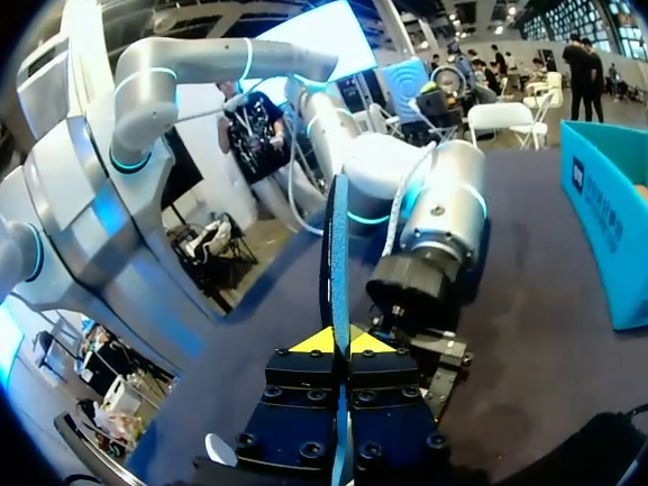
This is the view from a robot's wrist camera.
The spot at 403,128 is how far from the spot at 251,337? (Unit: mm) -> approx. 3266 mm
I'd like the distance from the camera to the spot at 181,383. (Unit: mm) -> approx. 335 mm
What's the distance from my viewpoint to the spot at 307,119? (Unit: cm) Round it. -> approx. 45 cm
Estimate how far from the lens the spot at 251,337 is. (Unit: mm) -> approx. 376 mm
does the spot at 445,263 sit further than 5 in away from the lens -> yes
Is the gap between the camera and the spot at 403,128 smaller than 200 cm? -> no
